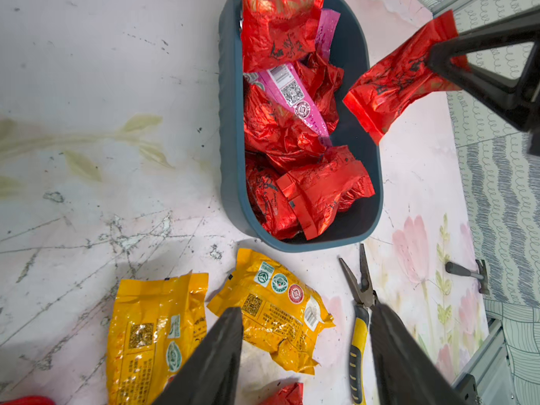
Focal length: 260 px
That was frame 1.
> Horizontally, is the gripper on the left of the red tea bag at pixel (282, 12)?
No
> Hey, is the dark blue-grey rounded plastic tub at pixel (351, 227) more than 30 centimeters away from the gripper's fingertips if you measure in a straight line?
No
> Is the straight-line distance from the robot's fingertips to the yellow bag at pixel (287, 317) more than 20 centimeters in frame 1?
No
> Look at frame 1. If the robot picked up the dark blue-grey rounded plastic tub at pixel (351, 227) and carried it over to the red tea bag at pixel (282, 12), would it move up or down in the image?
Up
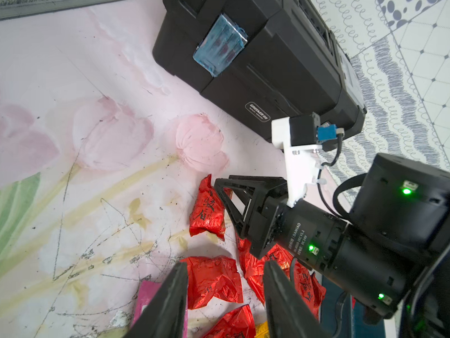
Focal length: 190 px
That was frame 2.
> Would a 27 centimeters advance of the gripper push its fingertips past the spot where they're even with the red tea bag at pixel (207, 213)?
Yes
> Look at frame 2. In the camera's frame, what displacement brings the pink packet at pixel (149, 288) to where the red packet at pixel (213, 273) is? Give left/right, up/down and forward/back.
Right 7.1 centimeters, then up 0.4 centimeters, then forward 2.1 centimeters
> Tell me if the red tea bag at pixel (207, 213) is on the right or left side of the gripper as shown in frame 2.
Left
